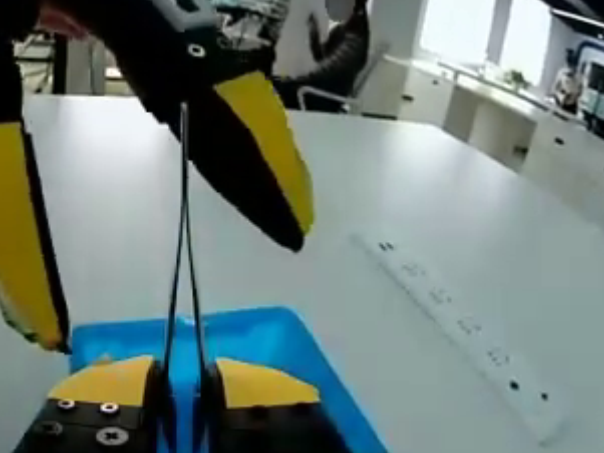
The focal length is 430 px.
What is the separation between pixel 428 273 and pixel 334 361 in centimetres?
17.4

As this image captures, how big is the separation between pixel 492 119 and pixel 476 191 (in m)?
2.644

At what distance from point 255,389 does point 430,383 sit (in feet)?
0.752

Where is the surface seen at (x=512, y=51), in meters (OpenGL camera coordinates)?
(3.162, 2.271, -5.164)

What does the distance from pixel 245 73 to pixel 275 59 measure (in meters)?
2.442

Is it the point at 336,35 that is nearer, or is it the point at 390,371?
the point at 390,371

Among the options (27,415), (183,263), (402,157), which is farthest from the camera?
(402,157)

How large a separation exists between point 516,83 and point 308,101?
3.877 meters

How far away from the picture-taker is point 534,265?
49.2cm

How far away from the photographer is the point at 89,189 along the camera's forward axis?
38.1 cm

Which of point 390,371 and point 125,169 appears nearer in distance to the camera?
point 390,371

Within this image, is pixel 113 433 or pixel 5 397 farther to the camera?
pixel 5 397

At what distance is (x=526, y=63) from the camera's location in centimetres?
510.0

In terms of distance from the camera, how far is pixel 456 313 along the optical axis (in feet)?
1.196

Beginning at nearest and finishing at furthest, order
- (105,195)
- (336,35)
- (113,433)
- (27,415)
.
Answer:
(113,433), (27,415), (105,195), (336,35)

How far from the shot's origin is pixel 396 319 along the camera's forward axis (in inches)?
13.35

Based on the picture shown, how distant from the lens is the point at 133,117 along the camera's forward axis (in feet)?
1.961

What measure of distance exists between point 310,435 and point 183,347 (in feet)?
0.505

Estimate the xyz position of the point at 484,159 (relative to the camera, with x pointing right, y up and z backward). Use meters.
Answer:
(0.433, 0.138, -0.918)

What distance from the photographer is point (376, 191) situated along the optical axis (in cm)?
56.9

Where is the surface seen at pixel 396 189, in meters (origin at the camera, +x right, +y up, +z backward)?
(0.136, 0.049, -0.595)

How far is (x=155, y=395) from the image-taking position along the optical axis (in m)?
0.091

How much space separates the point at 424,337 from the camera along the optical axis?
326 mm
